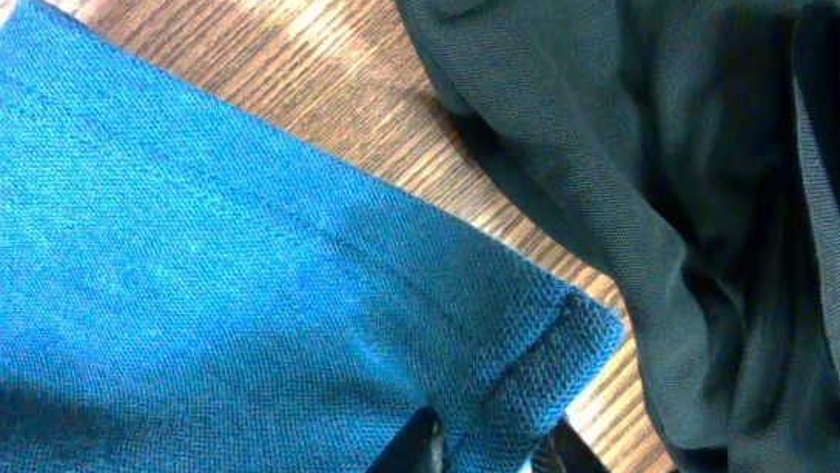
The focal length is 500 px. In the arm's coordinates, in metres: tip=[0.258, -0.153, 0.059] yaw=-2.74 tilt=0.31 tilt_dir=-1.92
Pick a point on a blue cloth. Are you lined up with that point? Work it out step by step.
Blue cloth: at (252, 304)
Spot straight below the gripper: (487, 430)
Offset right in the image: about -0.053 m
Offset up in the image: about 0.012 m
Image right, in the arm's axes = (cos(yaw), sin(yaw)) = (cos(-2.74), sin(-2.74)) = (-0.920, -0.391)
Image up, in the arm's axes = (-sin(yaw), cos(yaw)) = (0.391, -0.920)
Move = offset right * image right + offset up * image up = -0.053 * (-0.920, -0.391) + 0.012 * (0.391, -0.920) = (0.053, 0.010) m
New position = tip + move = (0.258, -0.153) + (0.053, 0.010) = (0.311, -0.143) m
Distance to move = sqrt(0.053^2 + 0.010^2) = 0.054 m
Lined up (within 0.02 m)? 0.054 >= 0.02, so no
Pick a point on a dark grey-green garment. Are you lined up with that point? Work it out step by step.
Dark grey-green garment: at (703, 114)
Spot straight below the gripper: (487, 430)
Offset right in the image: about 0.076 m
Offset up in the image: about 0.062 m
Image right, in the arm's axes = (cos(yaw), sin(yaw)) = (cos(-2.74), sin(-2.74)) = (-0.920, -0.391)
Image up, in the arm's axes = (-sin(yaw), cos(yaw)) = (0.391, -0.920)
Move = offset right * image right + offset up * image up = 0.076 * (-0.920, -0.391) + 0.062 * (0.391, -0.920) = (-0.046, -0.087) m
New position = tip + move = (0.258, -0.153) + (-0.046, -0.087) = (0.212, -0.240) m
Distance to move = sqrt((-0.046)^2 + (-0.087)^2) = 0.098 m
Lined up (within 0.02 m)? 0.098 >= 0.02, so no
